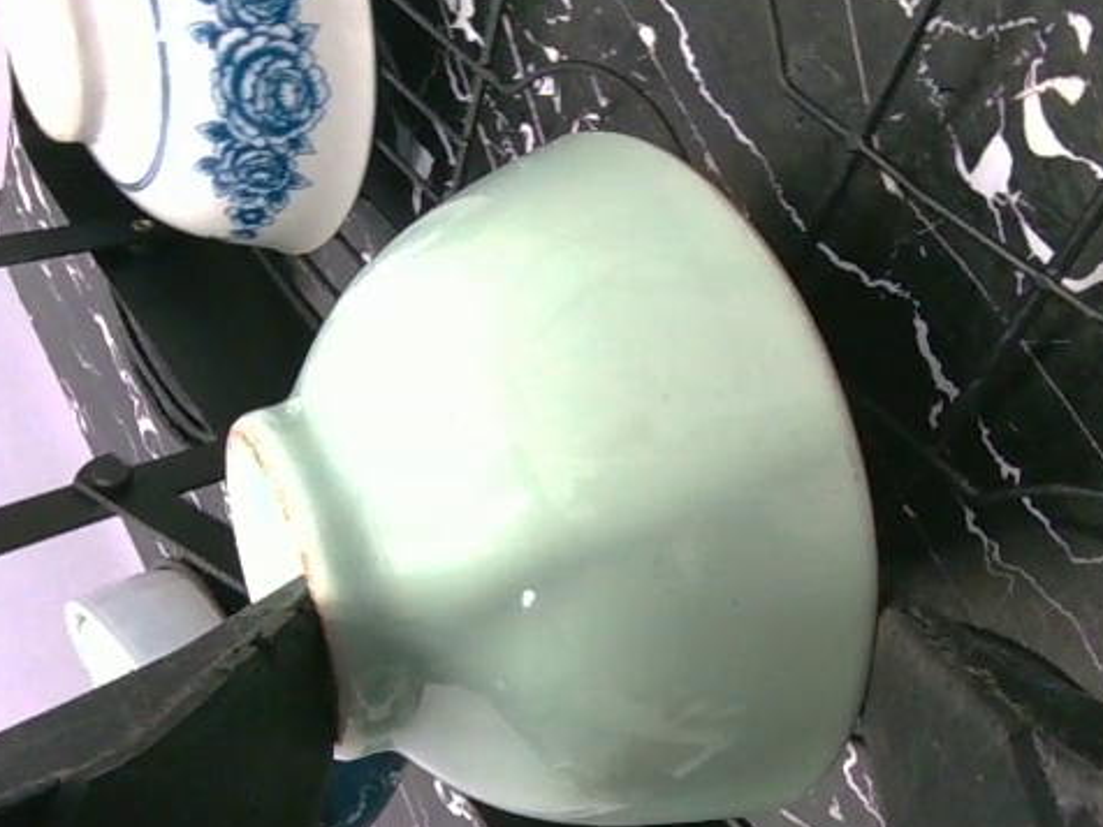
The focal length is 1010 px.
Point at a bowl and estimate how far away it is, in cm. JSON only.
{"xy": [188, 38], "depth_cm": 22.3}
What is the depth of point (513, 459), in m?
0.120
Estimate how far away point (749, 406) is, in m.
0.121
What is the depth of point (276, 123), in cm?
23.8
